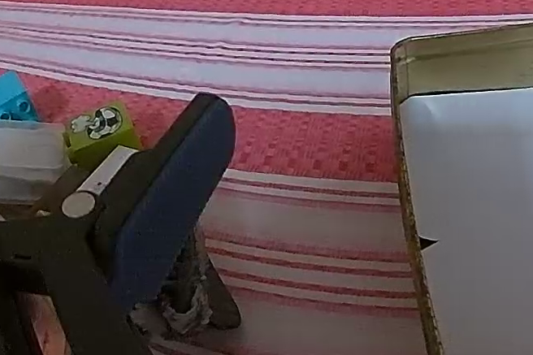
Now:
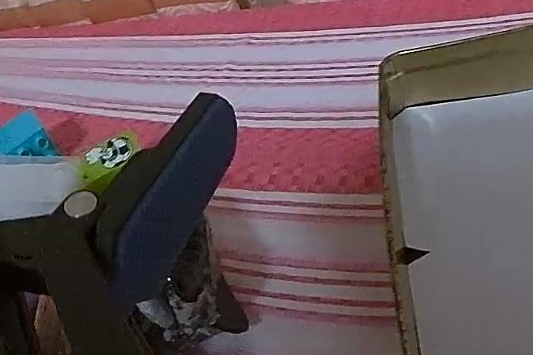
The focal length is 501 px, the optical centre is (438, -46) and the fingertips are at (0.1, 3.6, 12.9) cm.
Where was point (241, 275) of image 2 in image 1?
[234, 259]
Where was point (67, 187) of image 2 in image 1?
[50, 157]
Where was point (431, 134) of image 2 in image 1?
[437, 125]
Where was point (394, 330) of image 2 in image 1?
[404, 319]
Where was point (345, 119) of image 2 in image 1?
[345, 104]
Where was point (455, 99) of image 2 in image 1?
[464, 90]
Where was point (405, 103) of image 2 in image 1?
[414, 91]
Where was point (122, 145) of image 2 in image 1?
[111, 116]
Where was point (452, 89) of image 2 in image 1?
[461, 80]
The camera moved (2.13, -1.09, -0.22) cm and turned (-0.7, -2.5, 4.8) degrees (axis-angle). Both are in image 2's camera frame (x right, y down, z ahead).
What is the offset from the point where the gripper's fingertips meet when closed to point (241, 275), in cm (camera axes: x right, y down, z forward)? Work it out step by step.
In image 1: (234, 259)
Lens distortion: too large to triangulate
Depth by eye ≈ 18.3 cm
Right of the camera ≈ -9.1 cm
Down from the camera ≈ 14.8 cm
From the fingertips = (right, down, depth) - fingertips = (-9.1, 14.8, 18.3) - (0.1, 3.6, 12.9) = (-9.2, 11.2, 5.4) cm
Between the fingers? no
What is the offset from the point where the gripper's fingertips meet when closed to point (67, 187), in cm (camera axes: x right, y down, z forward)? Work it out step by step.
In image 1: (50, 157)
Lens distortion: too large to triangulate
Depth by eye ≈ 20.3 cm
Right of the camera ≈ -21.2 cm
Down from the camera ≈ 13.3 cm
From the fingertips = (right, down, depth) - fingertips = (-21.2, 13.3, 20.3) - (0.1, 3.6, 12.9) = (-21.3, 9.7, 7.4) cm
Between the fingers? no
